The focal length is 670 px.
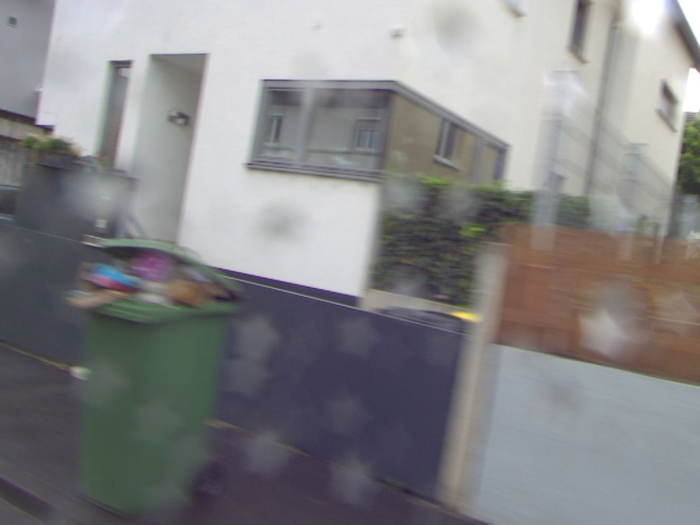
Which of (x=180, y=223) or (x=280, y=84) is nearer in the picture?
(x=280, y=84)

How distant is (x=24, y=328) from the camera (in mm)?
6700

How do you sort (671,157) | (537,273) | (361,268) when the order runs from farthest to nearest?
(671,157)
(361,268)
(537,273)

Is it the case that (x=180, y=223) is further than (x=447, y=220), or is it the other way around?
(x=180, y=223)

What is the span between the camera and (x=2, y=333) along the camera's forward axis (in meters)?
6.87

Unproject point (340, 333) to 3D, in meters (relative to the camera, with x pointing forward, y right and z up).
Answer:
(4.43, -0.05, -0.44)

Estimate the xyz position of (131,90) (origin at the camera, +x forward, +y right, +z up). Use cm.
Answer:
(937, -287, 221)

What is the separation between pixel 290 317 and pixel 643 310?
90.6 inches

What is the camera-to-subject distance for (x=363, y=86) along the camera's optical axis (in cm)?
695

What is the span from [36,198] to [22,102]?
345 inches

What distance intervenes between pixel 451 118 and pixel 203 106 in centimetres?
305

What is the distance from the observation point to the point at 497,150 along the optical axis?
8.61 metres

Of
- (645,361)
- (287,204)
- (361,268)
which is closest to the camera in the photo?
(645,361)

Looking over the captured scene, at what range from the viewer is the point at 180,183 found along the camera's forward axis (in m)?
9.86

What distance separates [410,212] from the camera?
669 centimetres

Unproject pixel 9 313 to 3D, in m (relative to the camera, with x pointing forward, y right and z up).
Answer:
(6.85, -3.20, -0.47)

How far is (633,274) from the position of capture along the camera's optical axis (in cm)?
324

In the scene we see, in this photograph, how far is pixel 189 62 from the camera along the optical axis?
30.2 feet

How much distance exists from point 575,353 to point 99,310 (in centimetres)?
235

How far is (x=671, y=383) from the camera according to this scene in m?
3.07

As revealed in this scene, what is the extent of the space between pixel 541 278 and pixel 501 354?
1.50 feet

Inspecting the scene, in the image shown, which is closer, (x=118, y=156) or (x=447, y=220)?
(x=447, y=220)

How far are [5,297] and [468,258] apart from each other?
446 cm
